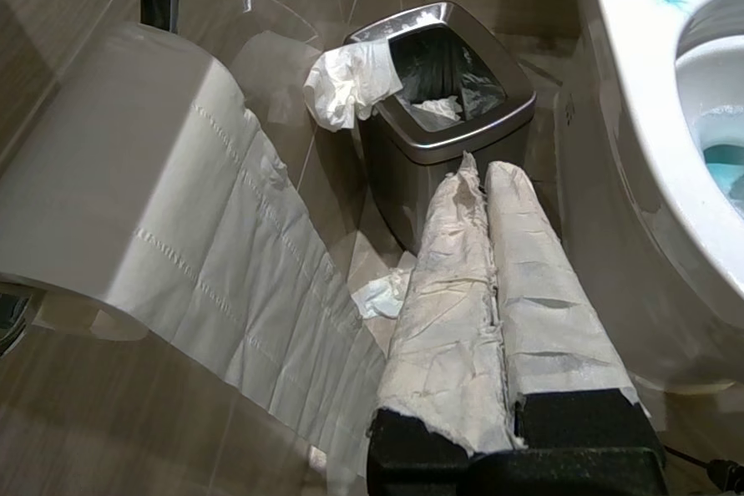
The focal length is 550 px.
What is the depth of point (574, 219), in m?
0.858
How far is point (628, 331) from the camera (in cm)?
74.0
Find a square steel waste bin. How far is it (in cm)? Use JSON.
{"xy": [472, 135], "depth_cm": 60.5}
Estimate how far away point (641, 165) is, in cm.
43.4
